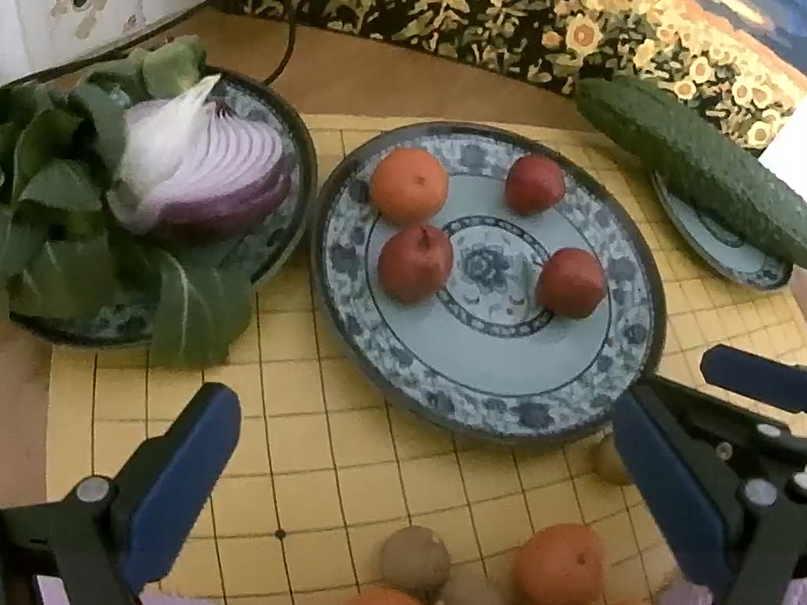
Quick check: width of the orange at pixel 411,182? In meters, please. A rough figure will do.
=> 0.03
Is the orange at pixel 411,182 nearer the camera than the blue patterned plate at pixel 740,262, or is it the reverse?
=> orange
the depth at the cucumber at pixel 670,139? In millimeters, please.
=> 264
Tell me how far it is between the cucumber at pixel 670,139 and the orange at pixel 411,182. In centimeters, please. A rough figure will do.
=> 18
